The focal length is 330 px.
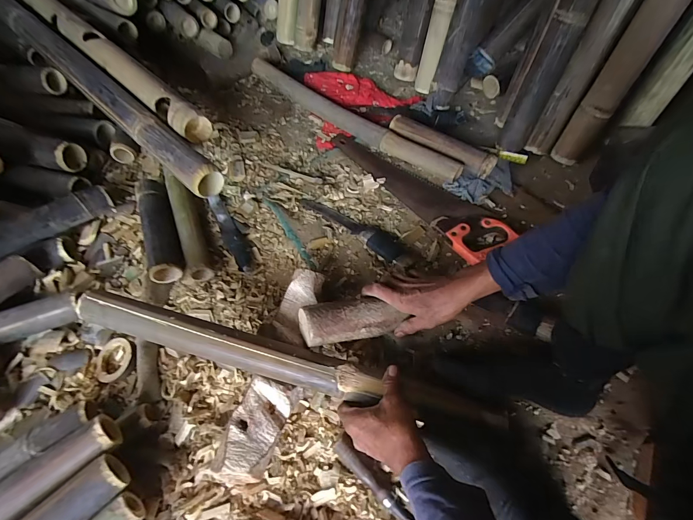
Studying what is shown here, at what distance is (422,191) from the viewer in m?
0.749

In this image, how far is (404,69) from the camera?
915 millimetres

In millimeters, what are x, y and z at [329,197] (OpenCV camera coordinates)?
(-38, -141, 752)

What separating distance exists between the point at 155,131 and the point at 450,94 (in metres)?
0.694

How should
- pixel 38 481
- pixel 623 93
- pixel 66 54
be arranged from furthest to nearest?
pixel 66 54, pixel 623 93, pixel 38 481

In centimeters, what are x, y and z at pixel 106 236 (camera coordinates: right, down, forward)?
(-51.1, -4.9, 70.5)

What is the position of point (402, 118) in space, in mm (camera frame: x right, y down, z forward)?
(136, -344, 807)

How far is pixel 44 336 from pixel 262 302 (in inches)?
15.50

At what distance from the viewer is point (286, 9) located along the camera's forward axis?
989mm

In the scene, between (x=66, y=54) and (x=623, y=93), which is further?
(x=66, y=54)

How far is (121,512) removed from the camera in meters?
0.416

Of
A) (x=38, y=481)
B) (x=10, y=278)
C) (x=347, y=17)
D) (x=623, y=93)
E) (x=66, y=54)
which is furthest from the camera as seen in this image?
(x=347, y=17)

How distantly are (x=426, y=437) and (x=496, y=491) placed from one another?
3.83 inches

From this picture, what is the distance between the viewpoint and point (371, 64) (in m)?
1.009

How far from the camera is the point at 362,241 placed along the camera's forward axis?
0.678 metres

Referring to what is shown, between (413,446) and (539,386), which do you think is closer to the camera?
(413,446)

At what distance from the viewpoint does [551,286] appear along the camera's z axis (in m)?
0.445

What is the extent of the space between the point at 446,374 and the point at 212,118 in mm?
876

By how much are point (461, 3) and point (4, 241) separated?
1.059 meters

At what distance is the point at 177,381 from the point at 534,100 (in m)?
0.882

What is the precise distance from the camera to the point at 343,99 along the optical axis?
888 mm

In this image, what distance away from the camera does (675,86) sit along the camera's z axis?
65.2cm

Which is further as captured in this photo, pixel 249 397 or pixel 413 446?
pixel 249 397
